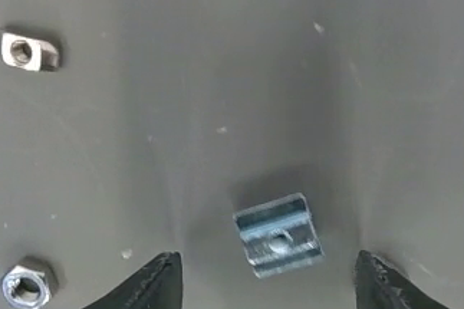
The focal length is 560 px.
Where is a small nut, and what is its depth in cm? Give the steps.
Pixel: (30, 285)
Endpoints: (14, 266), (44, 305)
Size in the image = sqrt((44 - 14)^2 + (305 - 266)^2) = 49 px
Real size ≈ 1.4 cm
Depth = focal length * real size / size in the image = 560 * 1.4 / 49 = 16.0 cm
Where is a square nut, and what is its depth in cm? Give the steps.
Pixel: (20, 52)
Endpoints: (2, 47), (59, 60)
Size in the image = sqrt((59 - 2)^2 + (60 - 47)^2) = 58 px
Real size ≈ 1.3 cm
Depth = focal length * real size / size in the image = 560 * 1.3 / 58 = 12.6 cm
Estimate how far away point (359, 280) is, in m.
0.14
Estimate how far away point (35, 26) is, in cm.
13.5
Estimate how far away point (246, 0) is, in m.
0.13
